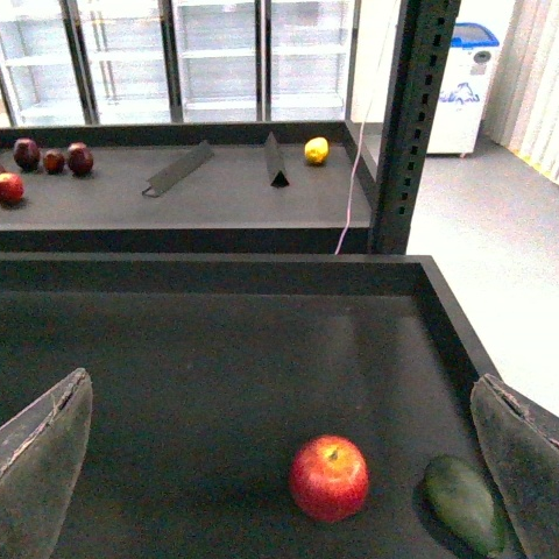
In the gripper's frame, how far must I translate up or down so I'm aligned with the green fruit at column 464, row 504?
Down 0.342 m
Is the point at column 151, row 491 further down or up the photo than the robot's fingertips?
Down
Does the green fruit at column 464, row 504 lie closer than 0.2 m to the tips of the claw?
Nope
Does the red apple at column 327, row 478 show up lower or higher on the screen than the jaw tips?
Lower
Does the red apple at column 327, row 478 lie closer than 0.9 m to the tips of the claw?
Yep
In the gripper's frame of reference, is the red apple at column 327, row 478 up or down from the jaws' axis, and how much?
Down 0.327 m
